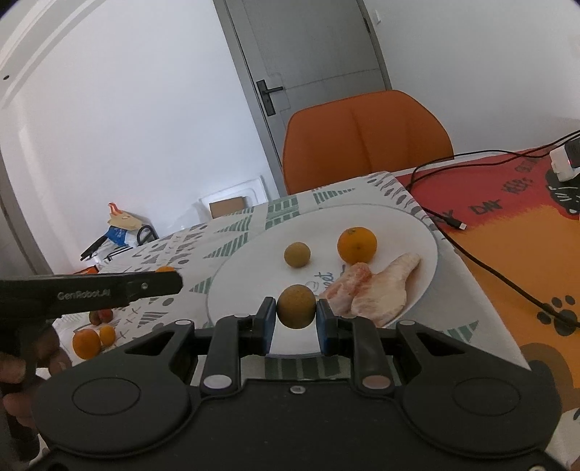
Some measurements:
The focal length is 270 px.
Please say which way the small orange fruit at x=107, y=334 must be moved horizontally for it to be centred in this photo.

Right.

What is the camera-frame offset (left/right, up/down, forward/back) of the yellowish fruit at x=297, y=254 relative to the small orange fruit at x=107, y=334? Round it.

9 in right, 4 in up, 1 in forward.

To bring the white plate at x=256, y=272 to the small orange fruit at x=107, y=334, is the motion to the right or to the left in the image?

Left.

Would the yellowish fruit at x=297, y=254 turn out too wide for fingers spreading to 2 in? (yes/no)

No.

